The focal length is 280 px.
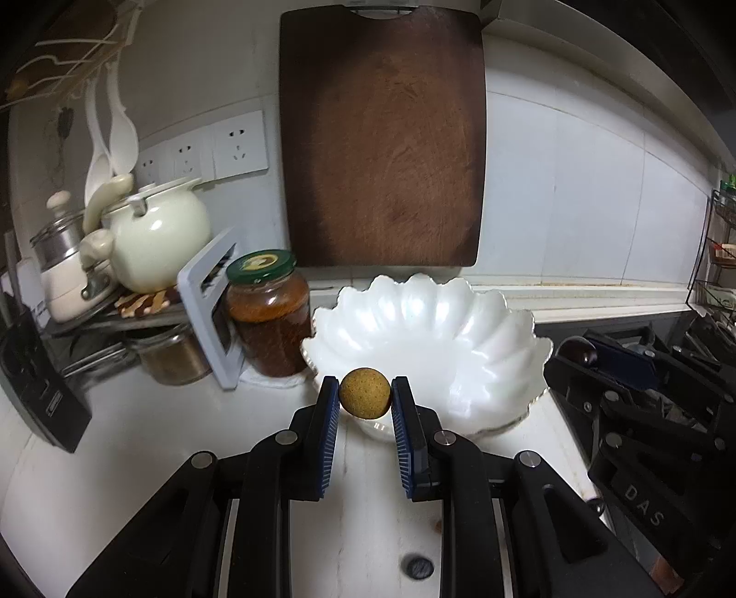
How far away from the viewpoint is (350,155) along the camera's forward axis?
317mm

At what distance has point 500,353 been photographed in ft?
1.11

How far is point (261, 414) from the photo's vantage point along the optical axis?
0.987 feet

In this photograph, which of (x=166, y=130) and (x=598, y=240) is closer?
(x=166, y=130)

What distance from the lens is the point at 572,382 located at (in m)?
0.10

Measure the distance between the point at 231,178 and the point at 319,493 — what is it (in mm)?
421

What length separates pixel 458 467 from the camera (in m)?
0.06

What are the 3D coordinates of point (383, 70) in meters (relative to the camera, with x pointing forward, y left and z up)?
(0.252, -0.023, 0.299)

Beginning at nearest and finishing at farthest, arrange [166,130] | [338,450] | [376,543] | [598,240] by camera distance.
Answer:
[376,543], [338,450], [166,130], [598,240]

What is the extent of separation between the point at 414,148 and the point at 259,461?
0.36m

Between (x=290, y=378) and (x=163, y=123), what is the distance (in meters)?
0.45

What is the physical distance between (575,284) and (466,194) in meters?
0.32

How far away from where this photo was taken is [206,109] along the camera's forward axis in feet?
0.94

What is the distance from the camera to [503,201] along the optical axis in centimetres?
36.9

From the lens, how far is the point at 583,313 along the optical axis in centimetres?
43.6

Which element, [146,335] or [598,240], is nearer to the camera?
[146,335]

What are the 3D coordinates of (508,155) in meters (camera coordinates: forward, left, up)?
(0.329, -0.211, 0.230)

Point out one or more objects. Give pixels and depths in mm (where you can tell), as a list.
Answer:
- round tan fruit (365, 398): 109 mm
- worktop (115, 460)
- white bowl (460, 331): 395 mm
